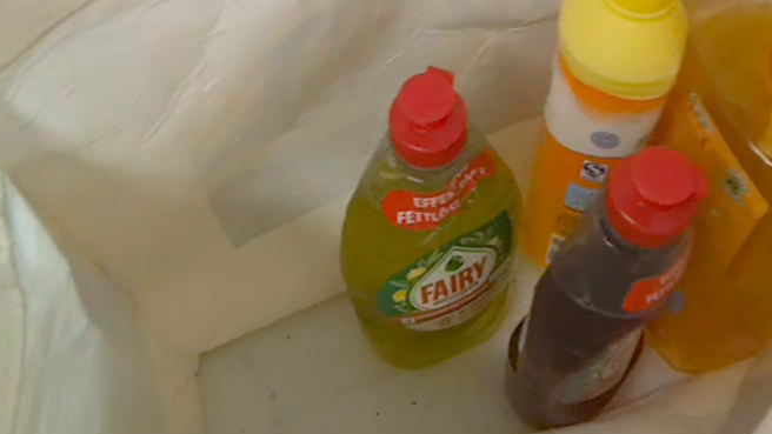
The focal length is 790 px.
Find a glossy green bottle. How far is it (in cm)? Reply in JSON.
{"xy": [428, 248], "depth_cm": 33.0}
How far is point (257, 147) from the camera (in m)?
0.34
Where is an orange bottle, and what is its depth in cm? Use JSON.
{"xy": [617, 78], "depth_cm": 28.9}
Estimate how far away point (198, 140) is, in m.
0.31
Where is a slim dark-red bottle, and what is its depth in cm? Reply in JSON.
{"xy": [599, 295], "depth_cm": 29.2}
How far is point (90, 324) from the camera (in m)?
0.25
